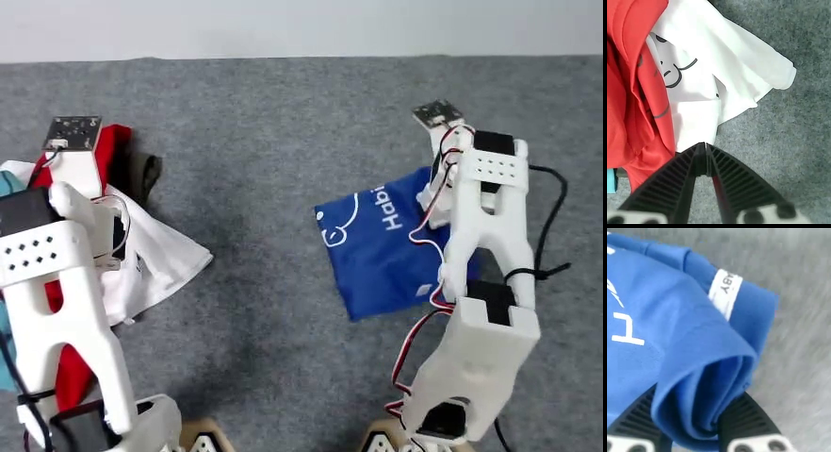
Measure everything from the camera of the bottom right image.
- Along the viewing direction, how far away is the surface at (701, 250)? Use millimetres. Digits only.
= 139
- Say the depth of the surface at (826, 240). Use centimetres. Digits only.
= 14.1
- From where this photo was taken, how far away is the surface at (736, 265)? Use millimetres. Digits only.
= 143
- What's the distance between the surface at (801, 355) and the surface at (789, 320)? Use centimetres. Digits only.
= 3.1
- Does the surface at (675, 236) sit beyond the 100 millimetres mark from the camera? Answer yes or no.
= Yes.
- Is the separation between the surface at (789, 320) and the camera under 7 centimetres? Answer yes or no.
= No.
